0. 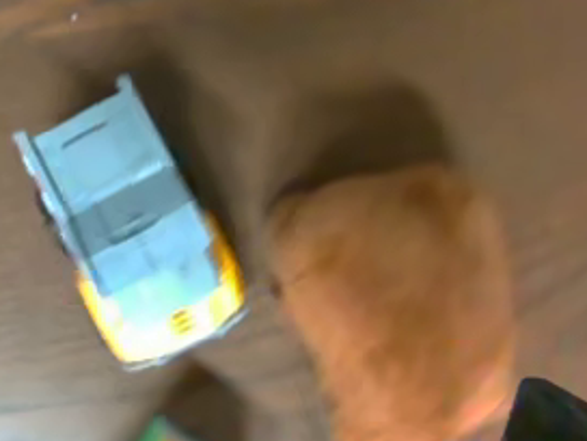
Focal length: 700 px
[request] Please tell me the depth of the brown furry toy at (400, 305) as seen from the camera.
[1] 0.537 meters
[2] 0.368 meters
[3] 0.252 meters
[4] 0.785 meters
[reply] 3
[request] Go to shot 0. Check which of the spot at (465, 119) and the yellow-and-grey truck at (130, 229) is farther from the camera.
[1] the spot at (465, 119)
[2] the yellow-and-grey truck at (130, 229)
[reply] 1
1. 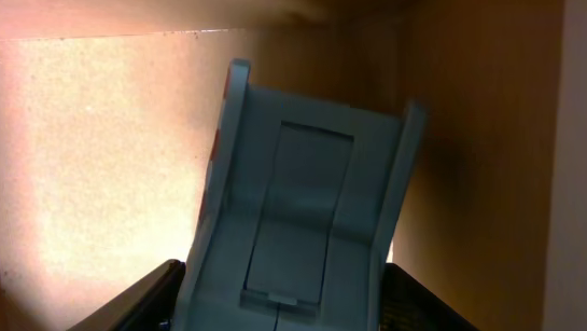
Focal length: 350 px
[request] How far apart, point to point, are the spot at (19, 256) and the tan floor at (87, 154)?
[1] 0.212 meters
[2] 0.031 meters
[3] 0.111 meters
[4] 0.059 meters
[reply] 4
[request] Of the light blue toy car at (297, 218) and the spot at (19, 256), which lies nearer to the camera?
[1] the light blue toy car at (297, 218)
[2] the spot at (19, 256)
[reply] 1
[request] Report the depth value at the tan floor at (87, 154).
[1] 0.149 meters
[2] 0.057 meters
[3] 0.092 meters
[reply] 1
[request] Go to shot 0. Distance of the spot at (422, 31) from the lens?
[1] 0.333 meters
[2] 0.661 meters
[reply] 1
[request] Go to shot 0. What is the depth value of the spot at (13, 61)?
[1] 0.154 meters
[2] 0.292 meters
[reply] 2
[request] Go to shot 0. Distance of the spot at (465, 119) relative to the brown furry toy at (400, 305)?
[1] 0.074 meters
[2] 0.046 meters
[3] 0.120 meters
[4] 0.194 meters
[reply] 3
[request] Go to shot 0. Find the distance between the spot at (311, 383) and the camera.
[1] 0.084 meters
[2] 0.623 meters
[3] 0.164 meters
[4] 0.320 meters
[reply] 4
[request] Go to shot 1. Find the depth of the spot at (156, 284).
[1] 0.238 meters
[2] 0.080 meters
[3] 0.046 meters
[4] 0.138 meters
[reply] 2
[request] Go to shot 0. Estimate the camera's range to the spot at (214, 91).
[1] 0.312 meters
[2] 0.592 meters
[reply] 1
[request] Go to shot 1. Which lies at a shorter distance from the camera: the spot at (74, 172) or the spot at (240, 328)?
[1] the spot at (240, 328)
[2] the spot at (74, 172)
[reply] 1
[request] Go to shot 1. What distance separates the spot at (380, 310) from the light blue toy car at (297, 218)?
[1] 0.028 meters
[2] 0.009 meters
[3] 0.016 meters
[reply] 1
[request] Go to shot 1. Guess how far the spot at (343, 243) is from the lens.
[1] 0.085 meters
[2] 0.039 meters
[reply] 1
